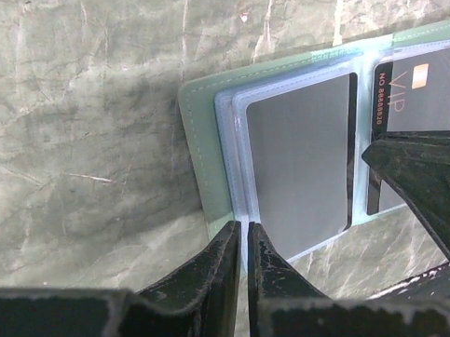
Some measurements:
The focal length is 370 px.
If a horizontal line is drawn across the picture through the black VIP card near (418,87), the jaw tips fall below it.
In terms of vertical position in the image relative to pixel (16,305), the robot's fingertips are further up.
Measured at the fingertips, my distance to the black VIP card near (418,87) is 10.3 centimeters.
